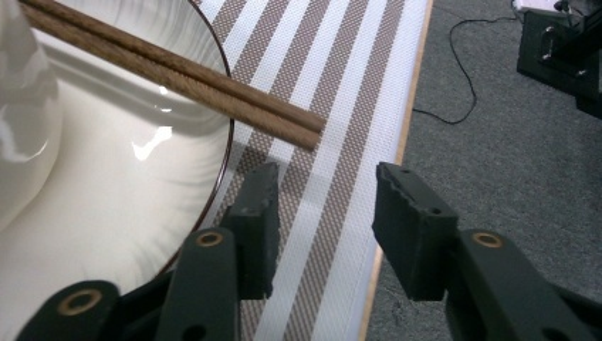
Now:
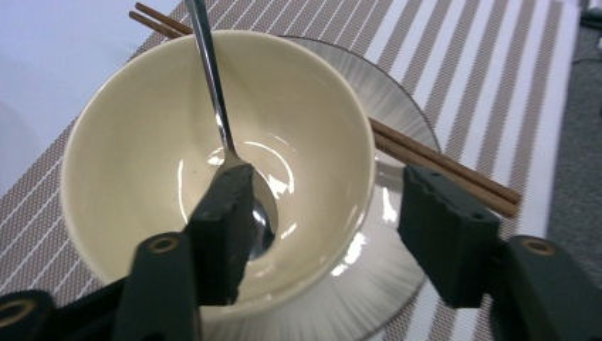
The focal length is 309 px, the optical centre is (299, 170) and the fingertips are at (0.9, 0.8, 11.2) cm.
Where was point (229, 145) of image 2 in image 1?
out of view
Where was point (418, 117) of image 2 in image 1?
[203, 30]
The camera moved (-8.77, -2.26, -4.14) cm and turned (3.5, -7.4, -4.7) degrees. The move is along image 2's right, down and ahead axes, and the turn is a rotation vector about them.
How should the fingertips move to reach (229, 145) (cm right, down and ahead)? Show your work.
Match in image 1: out of view, so can't triangulate
Estimated depth ≈ 15.1 cm
Right of the camera = (x − centre x) × depth ÷ focal length = (229 − 299) × 15.1 ÷ 309 = -3.4 cm
Down from the camera = (y − centre y) × depth ÷ focal length = (145 − 170) × 15.1 ÷ 309 = -1.2 cm
From the fingertips = (right, down, depth) − fingertips = (-3.4, -1.2, 15.1) − (0.9, 0.8, 11.2) = (-4.3, -2.0, 3.9) cm
Would the fingertips close on that exact spot? no
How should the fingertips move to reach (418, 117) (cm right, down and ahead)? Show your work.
Match in image 1: (203, 30)
Lens distortion: small
With the camera's turn undone = (203, 30) rotated by (-3.5, 7.4, 4.7) degrees = (257, 50)
Shift in x = 257 − 418 = -161 px
Pixels from centre = 257 − 299 = -42 px
Depth = (focal length × move right − pixels from centre × move ahead) ÷ shift = (309 × (-8.77) − (-42) × (-4.14)) ÷ (-161) = (-2709.93 − 173.88) ÷ (-161) = -2883.81 ÷ (-161) = 17.9 cm
Right of the camera = (x − centre x) × depth ÷ focal length = (418 − 299) × 17.9 ÷ 309 = 6.9 cm
Down from the camera = (y − centre y) × depth ÷ focal length = (117 − 170) × 17.9 ÷ 309 = -3.1 cm
From the fingertips = (right, down, depth) − fingertips = (6.9, -3.1, 17.9) − (0.9, 0.8, 11.2) = (6.0, -3.9, 6.7) cm
Would the fingertips close on that exact spot? no
